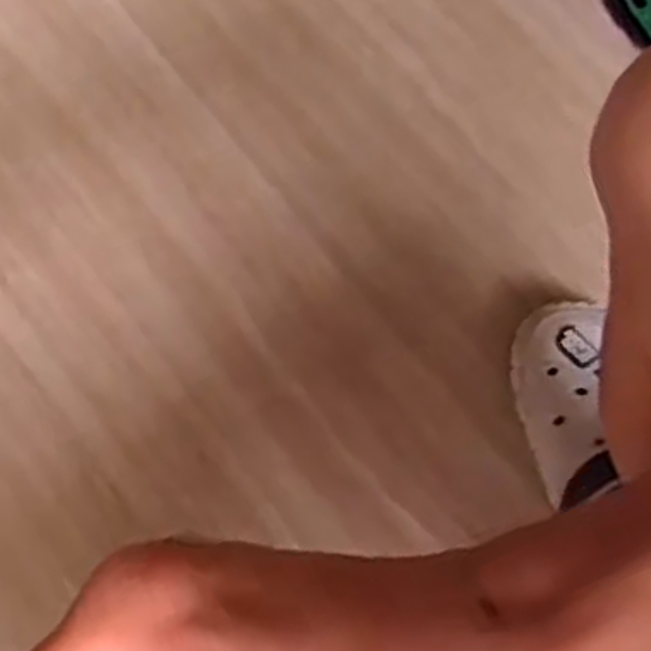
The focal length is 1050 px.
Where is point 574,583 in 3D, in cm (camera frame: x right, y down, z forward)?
(5.1, 5.2, 22.2)

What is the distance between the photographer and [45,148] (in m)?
0.846

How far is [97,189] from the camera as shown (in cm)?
84.1

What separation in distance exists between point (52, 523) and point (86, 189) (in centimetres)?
26.7

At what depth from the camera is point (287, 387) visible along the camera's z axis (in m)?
0.794

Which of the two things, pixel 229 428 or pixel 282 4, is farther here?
pixel 282 4

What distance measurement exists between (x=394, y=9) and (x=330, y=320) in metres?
0.290

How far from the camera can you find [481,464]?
0.770 meters

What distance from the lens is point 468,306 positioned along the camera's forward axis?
0.804 meters

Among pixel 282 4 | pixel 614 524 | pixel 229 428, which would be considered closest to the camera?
pixel 614 524

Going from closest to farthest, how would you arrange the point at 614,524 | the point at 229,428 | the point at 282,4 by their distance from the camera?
the point at 614,524 < the point at 229,428 < the point at 282,4

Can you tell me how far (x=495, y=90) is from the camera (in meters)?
0.871

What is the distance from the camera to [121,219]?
2.735ft

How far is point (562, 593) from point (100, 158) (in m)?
0.694

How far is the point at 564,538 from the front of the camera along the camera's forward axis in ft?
0.756

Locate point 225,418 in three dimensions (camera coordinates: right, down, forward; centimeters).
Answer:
(-7.6, 6.9, 79.2)

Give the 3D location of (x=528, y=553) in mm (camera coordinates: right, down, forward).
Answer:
(42, 48, 227)

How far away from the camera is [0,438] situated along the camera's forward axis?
2.538 feet

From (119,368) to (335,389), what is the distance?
167 millimetres

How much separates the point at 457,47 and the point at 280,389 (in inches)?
13.16

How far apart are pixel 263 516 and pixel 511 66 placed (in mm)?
422

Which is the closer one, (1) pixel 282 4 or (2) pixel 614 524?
(2) pixel 614 524

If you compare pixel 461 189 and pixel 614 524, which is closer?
pixel 614 524
